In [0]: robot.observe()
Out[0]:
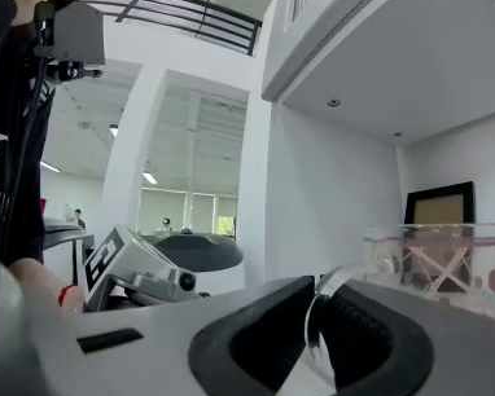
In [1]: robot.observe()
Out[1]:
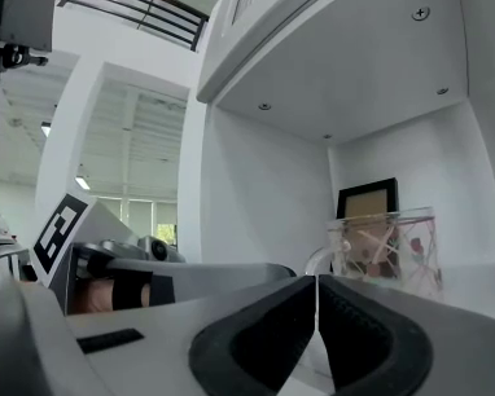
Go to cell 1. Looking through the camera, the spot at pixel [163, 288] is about 10 cm away.
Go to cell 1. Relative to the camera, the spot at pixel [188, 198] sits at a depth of 128 cm.
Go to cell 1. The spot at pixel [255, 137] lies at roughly 25 cm from the camera.
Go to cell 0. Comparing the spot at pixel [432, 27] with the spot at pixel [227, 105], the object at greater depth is the spot at pixel [227, 105].
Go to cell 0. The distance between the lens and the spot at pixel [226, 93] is 181 cm.
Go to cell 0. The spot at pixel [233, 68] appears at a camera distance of 170 cm.
